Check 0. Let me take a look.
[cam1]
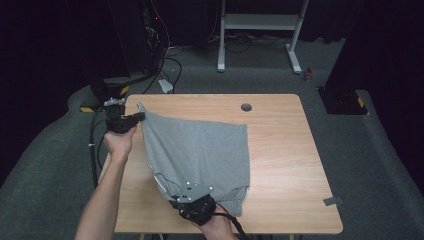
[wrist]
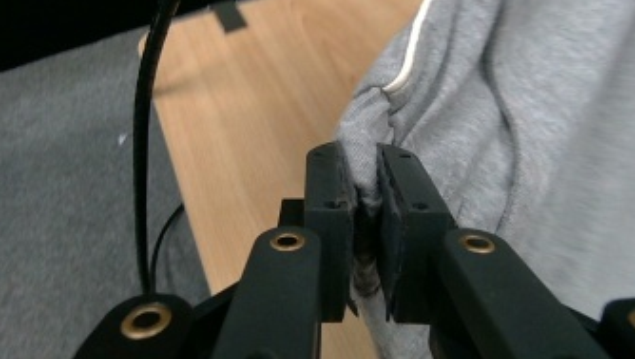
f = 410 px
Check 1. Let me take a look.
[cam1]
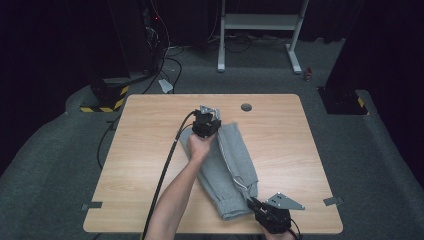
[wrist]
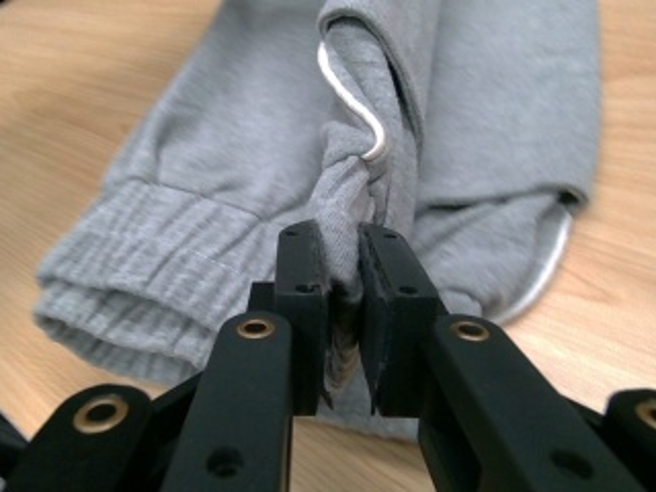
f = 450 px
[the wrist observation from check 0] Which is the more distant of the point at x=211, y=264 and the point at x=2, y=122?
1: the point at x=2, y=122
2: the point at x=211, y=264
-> 1: the point at x=2, y=122
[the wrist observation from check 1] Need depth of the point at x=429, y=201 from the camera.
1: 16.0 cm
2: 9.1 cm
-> 1: 16.0 cm
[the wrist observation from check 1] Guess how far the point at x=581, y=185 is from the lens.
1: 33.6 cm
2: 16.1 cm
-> 2: 16.1 cm
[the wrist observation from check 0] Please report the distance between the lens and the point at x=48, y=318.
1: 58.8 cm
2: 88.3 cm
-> 2: 88.3 cm
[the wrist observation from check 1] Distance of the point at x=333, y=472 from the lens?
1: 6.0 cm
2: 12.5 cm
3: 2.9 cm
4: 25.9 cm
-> 2: 12.5 cm
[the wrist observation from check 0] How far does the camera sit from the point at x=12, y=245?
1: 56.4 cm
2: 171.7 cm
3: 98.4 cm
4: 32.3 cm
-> 3: 98.4 cm
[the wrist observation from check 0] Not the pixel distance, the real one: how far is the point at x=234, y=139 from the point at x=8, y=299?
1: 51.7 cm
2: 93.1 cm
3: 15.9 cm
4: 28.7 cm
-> 2: 93.1 cm
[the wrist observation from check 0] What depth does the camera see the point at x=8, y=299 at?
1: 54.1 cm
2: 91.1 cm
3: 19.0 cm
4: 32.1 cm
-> 2: 91.1 cm
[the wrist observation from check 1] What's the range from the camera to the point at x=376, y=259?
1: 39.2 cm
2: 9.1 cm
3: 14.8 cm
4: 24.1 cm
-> 2: 9.1 cm
